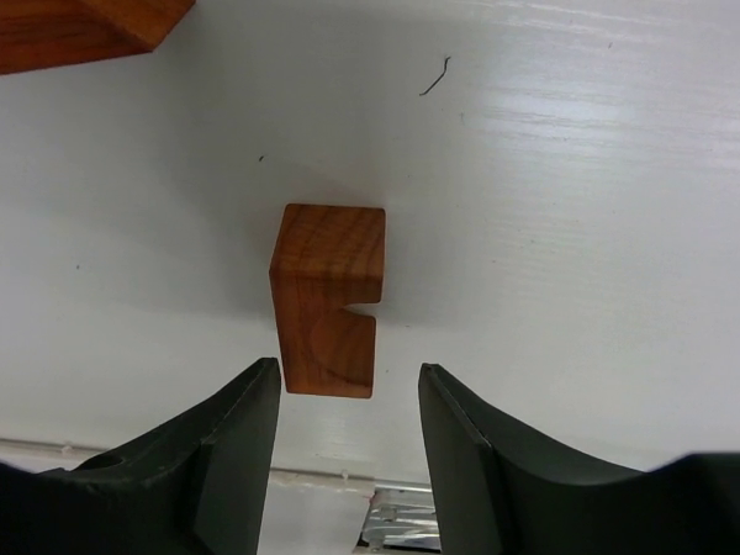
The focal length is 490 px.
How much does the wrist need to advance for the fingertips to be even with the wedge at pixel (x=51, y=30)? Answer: roughly 0.009 metres
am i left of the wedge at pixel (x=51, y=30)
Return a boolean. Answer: false
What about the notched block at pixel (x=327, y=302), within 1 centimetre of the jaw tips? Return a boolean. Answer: false
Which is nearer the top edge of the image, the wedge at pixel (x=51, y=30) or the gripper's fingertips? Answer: the wedge at pixel (x=51, y=30)
